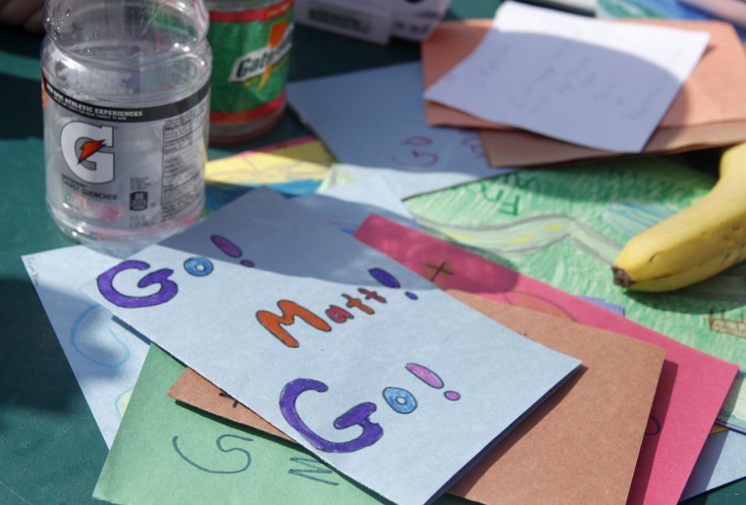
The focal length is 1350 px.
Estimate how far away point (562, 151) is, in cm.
77.3
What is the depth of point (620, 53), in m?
0.847
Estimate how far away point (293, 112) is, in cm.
78.2
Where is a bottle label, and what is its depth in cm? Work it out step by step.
Position in the image: (125, 159)
Endpoints: (46, 149), (203, 167)
Apparent span = √((203 - 46)² + (167 - 149)²) = 158 px
Physical span ≈ 7.3 cm
Distance = focal length × physical span / apparent span = 1350 × 7.3 / 158 = 62.4 cm
